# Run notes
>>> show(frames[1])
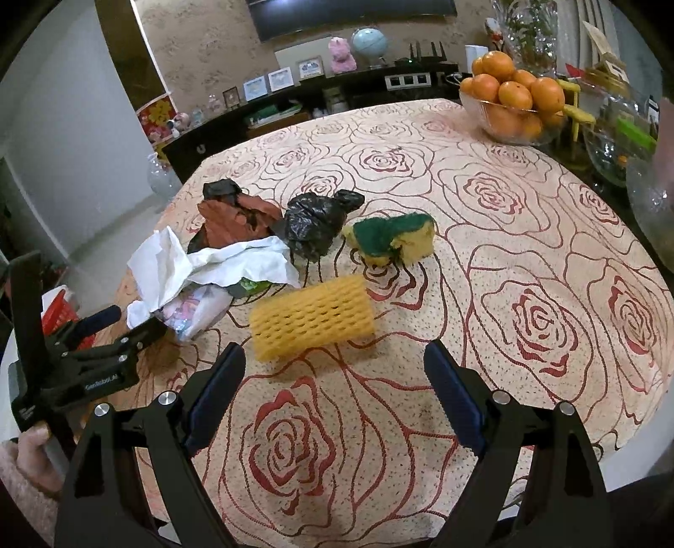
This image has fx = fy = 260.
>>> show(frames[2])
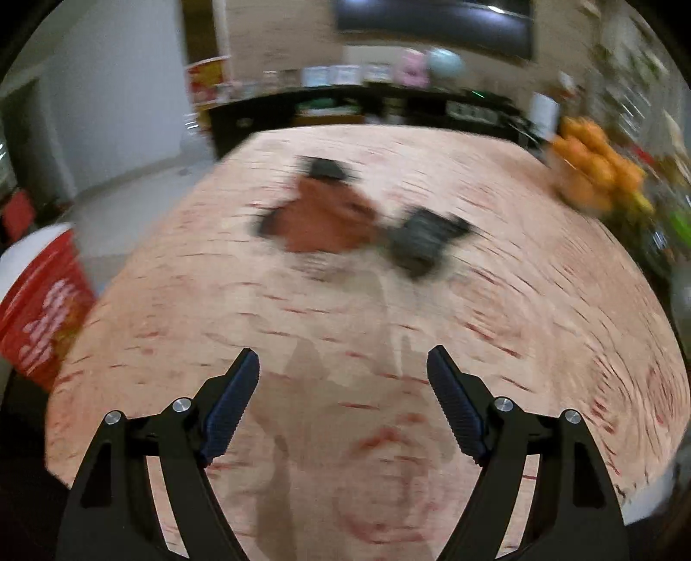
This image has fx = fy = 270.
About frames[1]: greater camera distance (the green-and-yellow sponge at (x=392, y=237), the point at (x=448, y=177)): The point at (x=448, y=177).
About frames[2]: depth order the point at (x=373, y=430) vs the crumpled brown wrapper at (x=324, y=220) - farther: The crumpled brown wrapper at (x=324, y=220).
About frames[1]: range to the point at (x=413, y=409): 12 centimeters.
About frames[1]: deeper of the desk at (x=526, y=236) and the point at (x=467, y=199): The point at (x=467, y=199).
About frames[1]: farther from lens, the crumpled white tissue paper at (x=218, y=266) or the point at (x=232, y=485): The crumpled white tissue paper at (x=218, y=266).
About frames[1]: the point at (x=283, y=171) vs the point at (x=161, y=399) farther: The point at (x=283, y=171).
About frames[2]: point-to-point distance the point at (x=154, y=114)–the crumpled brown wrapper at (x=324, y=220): 240 centimeters.
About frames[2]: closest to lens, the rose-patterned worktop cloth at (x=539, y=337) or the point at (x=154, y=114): The rose-patterned worktop cloth at (x=539, y=337).
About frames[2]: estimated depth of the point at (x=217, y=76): 125 centimeters.
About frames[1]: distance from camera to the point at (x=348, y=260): 20 centimeters.
